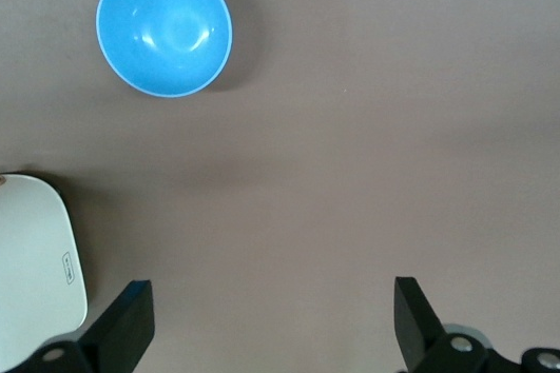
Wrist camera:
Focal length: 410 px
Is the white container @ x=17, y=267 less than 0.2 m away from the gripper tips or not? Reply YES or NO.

NO.

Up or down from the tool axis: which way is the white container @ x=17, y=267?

Down.

